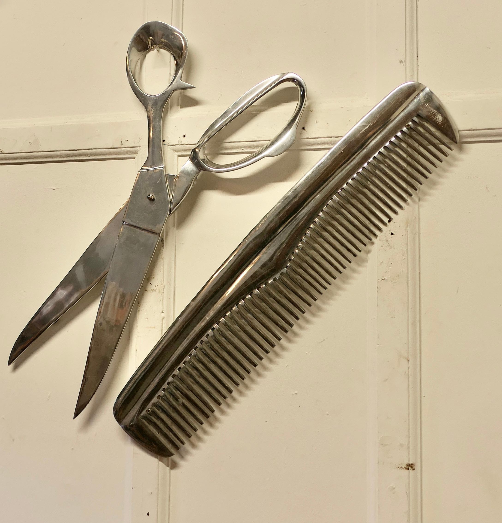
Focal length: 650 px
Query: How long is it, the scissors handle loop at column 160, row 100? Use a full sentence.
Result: The longest visible dimension of the scissors handle loop at column 160, row 100 is 25.5 centimeters.
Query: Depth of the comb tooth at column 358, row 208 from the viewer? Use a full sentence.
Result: In this image, the depth of the comb tooth at column 358, row 208 is roughly 109.4 centimeters.
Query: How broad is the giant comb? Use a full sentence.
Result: The physical width of the giant comb comes out to 15.5 centimeters.
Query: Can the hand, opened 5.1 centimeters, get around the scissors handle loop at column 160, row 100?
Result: nope
